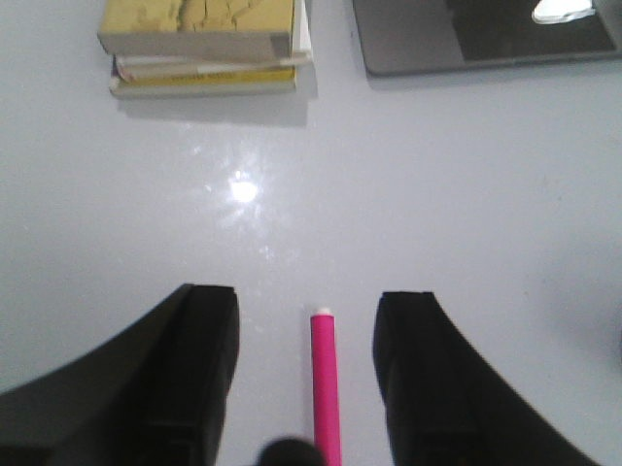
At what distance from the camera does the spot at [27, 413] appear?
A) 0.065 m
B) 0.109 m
A
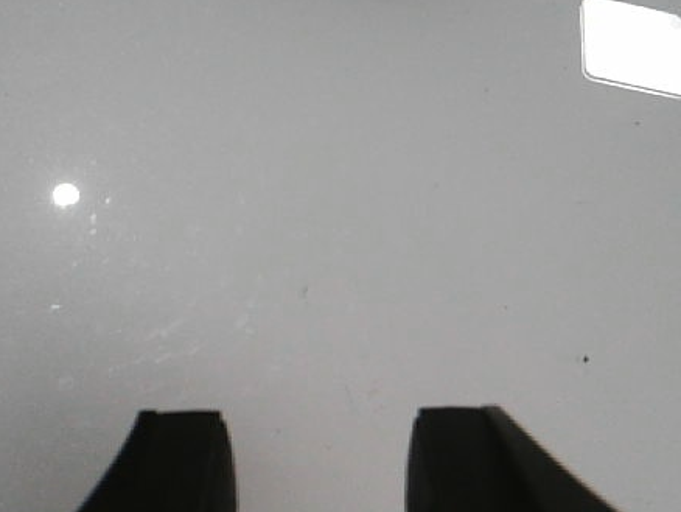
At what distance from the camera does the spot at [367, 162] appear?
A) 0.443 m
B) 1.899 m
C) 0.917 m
A
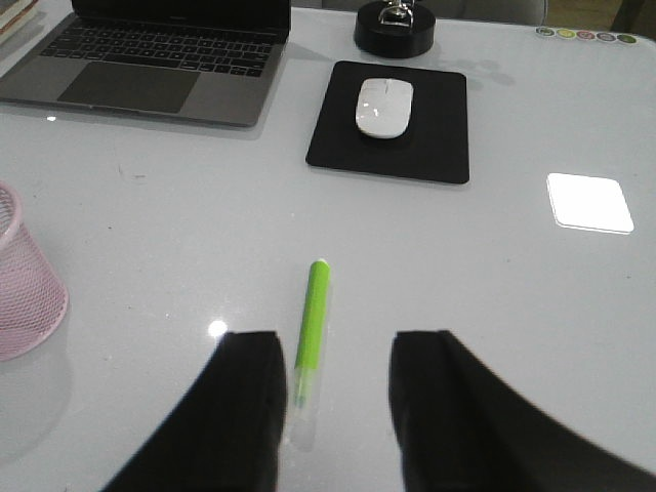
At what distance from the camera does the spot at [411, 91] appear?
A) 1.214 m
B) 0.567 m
B
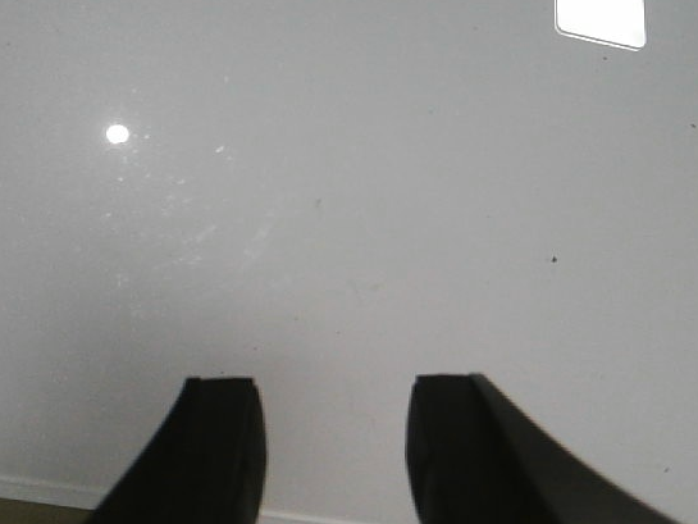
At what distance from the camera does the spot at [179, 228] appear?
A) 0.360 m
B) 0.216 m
A
